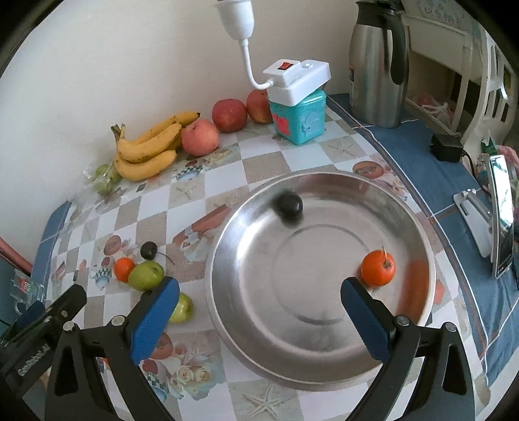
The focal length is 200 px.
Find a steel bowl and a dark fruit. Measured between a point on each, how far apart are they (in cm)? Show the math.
Steel bowl: at (274, 274), depth ≈ 20.8 cm
Dark fruit: at (289, 203), depth ≈ 22.8 cm
Gap in the image plane ≈ 7.9 cm
Depth gap = 22.8 − 20.8 = 2.0 cm
Straight-line distance = √(gap in the image plane² + depth gap²) = √(7.9² + 2.0²) = 8.1 cm
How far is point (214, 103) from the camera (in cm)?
40.0
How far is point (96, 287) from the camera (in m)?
0.245
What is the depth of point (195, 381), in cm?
15.5
